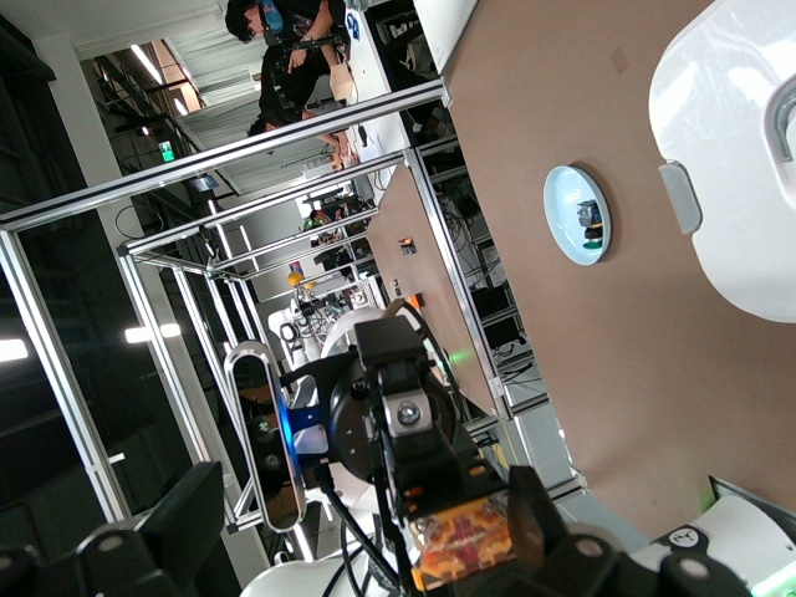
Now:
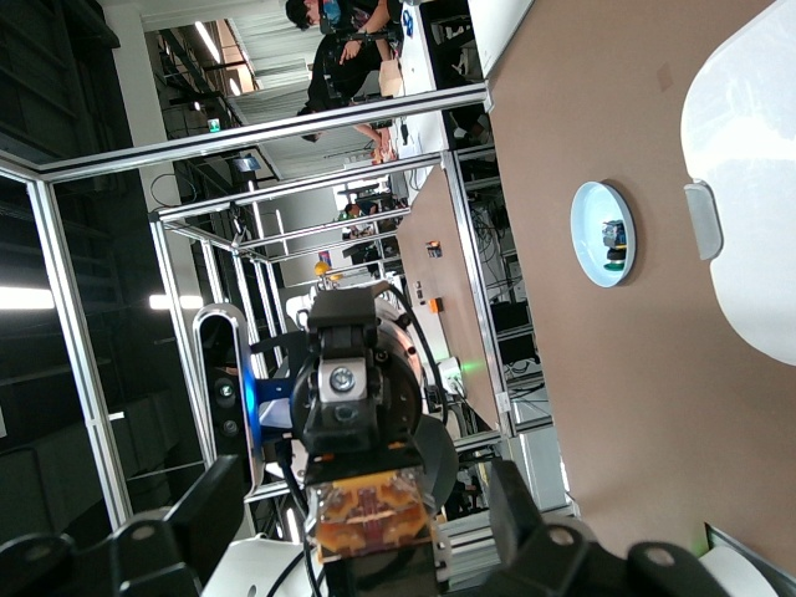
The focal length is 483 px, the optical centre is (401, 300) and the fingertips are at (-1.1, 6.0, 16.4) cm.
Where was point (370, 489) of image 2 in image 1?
[464, 516]
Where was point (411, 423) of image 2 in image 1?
[448, 434]
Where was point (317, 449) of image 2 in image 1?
[406, 484]
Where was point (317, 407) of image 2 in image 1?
[389, 442]
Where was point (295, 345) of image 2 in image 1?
[320, 373]
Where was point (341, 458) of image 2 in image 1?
[430, 490]
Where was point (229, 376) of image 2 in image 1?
[264, 412]
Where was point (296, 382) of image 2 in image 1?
[334, 411]
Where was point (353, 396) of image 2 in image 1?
[421, 427]
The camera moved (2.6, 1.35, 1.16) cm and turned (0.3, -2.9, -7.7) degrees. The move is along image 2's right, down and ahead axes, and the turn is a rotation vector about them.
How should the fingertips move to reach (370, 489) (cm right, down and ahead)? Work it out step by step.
Match in image 1: (464, 516)
Lens distortion: small
Without the rotation = (464, 516) rotated by (-0.3, 2.9, 7.7) degrees = (459, 529)
Disparity in x = 459 - 370 = 89 px
Pixels from centre = 459 - 401 = 58 px
Depth = (focal length · move right - pixels from centre · move ahead) / disparity = (483 · 2.6 - 58 · 1.16) / 89 = (1255.8 - 67.28) / 89 = 1188.52 / 89 = 13.4 cm
Right of the camera = (x - centre x) · depth / focal length = (370 - 401) · 13.4 / 483 = -0.9 cm
Down from the camera = (y - centre y) · depth / focal length = (489 - 300) · 13.4 / 483 = 5.2 cm
From the fingertips = (right, down, depth) - fingertips = (-0.9, 5.2, 13.4) - (-1.1, 6.0, 16.4) = (0.2, -0.8, -3.0) cm
Between the fingers? maybe
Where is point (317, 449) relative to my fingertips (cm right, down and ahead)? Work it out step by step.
Match in image 1: (406, 484)
Lens distortion: small
Without the rotation = (406, 484) rotated by (-0.3, 2.9, 7.7) degrees = (405, 488)
Disparity in x = 405 - 317 = 88 px
Pixels from centre = 405 - 401 = 4 px
Depth = (focal length · move right - pixels from centre · move ahead) / disparity = (483 · 2.6 - 4 · 1.16) / 88 = (1255.8 - 4.64) / 88 = 1251.16 / 88 = 14.2 cm
Right of the camera = (x - centre x) · depth / focal length = (317 - 401) · 14.2 / 483 = -2.5 cm
Down from the camera = (y - centre y) · depth / focal length = (449 - 300) · 14.2 / 483 = 4.4 cm
From the fingertips = (right, down, depth) - fingertips = (-2.5, 4.4, 14.2) - (-1.1, 6.0, 16.4) = (-1.4, -1.6, -2.2) cm
Between the fingers? maybe
